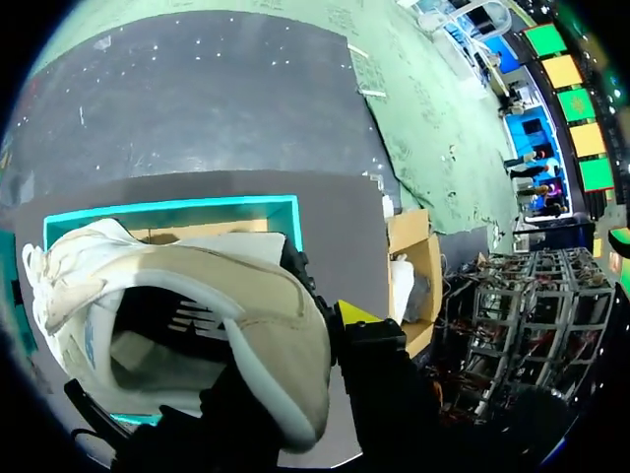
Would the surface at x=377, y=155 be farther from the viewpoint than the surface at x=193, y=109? yes
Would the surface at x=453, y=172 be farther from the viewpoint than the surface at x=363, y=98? yes
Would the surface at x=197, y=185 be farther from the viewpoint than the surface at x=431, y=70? no
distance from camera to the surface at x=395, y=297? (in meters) 1.03 m
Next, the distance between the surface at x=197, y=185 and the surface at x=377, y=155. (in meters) 1.53 m
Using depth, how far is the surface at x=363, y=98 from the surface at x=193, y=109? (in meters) 1.40 m
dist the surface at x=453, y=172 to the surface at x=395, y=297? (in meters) 1.96 m
